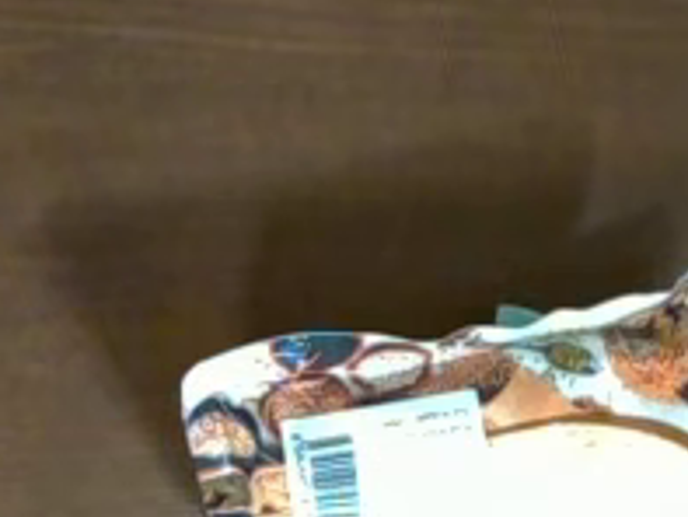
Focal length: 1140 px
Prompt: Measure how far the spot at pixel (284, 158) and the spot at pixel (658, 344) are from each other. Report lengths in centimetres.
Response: Going straight from the spot at pixel (284, 158) to the spot at pixel (658, 344) covers 10.7 centimeters.

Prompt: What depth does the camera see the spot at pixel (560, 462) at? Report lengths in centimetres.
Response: Seen from the camera, the spot at pixel (560, 462) lies at a depth of 29.0 centimeters.

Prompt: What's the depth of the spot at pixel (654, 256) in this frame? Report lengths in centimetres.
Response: The camera is separated from the spot at pixel (654, 256) by 34.4 centimeters.

